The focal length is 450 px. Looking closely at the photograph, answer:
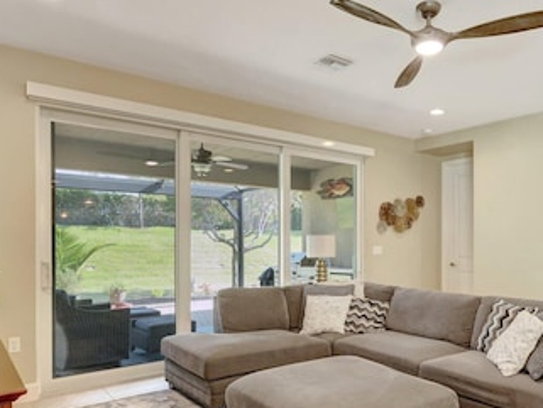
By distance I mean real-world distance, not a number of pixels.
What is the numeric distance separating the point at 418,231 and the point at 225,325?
3.51 m

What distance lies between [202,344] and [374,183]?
339 cm

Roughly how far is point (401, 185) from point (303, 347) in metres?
3.41

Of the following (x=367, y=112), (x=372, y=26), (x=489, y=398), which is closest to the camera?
(x=489, y=398)

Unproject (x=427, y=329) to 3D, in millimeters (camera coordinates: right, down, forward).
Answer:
(1330, 1064, 3587)

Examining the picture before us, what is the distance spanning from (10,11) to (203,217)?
7.04ft

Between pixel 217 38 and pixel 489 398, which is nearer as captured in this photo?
pixel 489 398

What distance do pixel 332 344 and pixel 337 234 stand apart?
7.33 feet

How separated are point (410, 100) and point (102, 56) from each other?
9.38ft

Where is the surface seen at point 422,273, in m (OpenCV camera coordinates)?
(2.24, 1.03, 6.33)

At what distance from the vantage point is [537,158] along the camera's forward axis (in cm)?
485

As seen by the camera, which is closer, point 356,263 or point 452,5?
point 452,5

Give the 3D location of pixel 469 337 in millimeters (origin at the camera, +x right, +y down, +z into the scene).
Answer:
(1573, 1058, 3282)

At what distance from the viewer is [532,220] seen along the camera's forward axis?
484cm

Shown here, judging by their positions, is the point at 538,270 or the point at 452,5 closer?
the point at 452,5

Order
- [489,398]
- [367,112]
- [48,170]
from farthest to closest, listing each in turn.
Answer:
[367,112] > [48,170] > [489,398]

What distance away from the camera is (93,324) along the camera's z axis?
13.7ft

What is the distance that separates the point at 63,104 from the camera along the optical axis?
4101 millimetres

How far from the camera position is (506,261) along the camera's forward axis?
5070 millimetres

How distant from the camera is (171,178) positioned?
4.63 meters

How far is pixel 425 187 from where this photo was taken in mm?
6482

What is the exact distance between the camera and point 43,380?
12.9 feet

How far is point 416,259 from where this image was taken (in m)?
6.29
